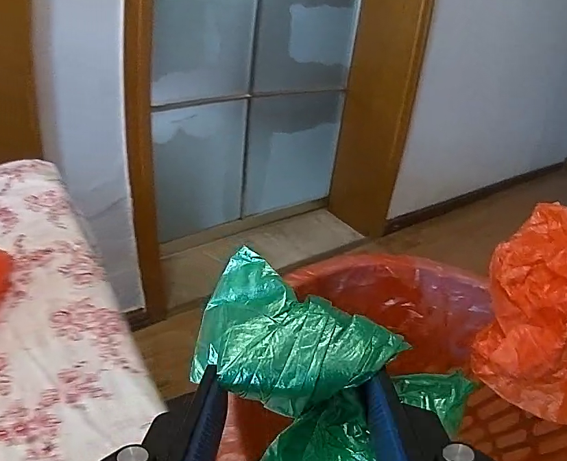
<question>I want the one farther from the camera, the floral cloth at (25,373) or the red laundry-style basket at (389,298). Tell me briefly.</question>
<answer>The farther one is the red laundry-style basket.</answer>
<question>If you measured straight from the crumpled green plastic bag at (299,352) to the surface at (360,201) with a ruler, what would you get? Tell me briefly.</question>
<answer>About 170.5cm, straight-line.</answer>
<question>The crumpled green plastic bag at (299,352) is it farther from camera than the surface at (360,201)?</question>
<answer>No.</answer>
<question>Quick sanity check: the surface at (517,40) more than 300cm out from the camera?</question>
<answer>No.</answer>
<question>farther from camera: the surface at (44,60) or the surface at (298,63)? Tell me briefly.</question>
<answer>The surface at (298,63), I'd say.</answer>
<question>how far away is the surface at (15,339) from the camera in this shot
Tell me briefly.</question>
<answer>It's 22.4cm away.</answer>
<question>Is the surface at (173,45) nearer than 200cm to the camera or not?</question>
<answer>Yes.</answer>
